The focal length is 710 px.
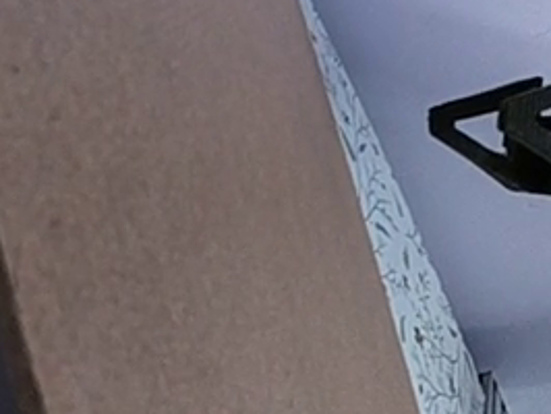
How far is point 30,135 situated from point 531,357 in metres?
0.731

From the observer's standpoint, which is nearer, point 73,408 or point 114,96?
point 73,408

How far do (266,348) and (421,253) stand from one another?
52.7 cm

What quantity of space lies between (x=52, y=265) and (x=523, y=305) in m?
0.701

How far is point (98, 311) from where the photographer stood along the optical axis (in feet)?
0.222

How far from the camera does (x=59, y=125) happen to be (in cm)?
6.9

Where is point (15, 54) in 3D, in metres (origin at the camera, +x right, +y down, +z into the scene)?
(-0.025, -0.014, 0.063)

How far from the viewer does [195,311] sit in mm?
95

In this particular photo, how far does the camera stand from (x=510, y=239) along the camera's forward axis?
68.3cm

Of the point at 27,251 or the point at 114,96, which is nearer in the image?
the point at 27,251

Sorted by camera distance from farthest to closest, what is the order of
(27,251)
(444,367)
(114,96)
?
(444,367) → (114,96) → (27,251)

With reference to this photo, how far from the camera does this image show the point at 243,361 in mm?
111

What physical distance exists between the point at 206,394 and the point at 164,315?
0.54 inches

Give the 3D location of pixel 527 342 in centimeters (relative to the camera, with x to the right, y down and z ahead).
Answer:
(26.6, 14.4, 70.7)

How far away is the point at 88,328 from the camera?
0.213 feet

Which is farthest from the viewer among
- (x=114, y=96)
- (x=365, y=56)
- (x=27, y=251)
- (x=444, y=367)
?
(x=365, y=56)

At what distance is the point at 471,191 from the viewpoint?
68.4 centimetres

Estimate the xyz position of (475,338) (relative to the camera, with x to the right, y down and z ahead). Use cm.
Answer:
(21.1, 13.9, 71.9)

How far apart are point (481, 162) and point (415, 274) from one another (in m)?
0.212

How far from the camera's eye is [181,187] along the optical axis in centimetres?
10.4

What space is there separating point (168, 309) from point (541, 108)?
261 millimetres

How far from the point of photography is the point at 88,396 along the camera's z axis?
61 mm

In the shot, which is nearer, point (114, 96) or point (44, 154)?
point (44, 154)
